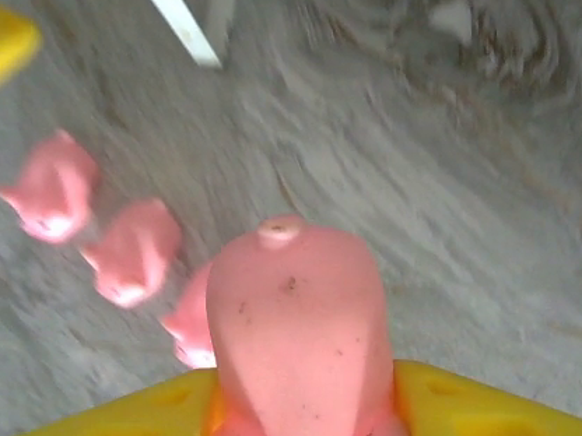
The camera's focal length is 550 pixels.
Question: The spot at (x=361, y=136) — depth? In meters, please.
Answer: 0.248 m.

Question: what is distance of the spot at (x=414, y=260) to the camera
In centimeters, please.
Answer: 24.1 cm.

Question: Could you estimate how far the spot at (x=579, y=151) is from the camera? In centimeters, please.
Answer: 23.5 cm.

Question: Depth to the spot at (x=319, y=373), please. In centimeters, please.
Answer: 7.9 cm.

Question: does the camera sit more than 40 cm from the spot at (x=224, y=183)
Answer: Nope.

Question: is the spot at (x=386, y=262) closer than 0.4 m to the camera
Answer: Yep.

